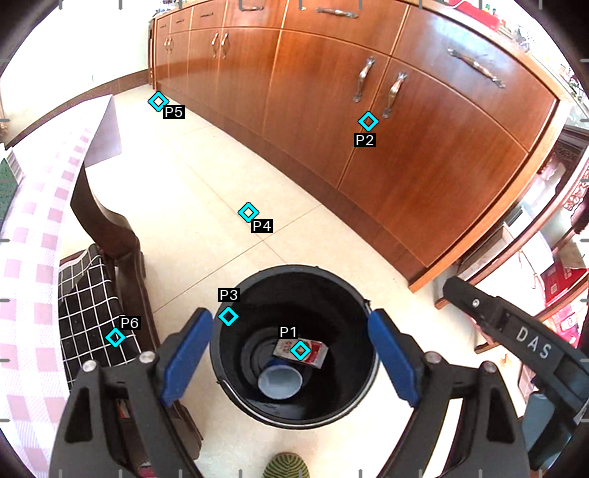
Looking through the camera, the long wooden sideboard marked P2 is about 49.0 centimetres away.
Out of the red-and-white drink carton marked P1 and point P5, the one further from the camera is point P5.
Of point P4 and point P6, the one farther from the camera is point P4.
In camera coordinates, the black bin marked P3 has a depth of 30.5 centimetres.
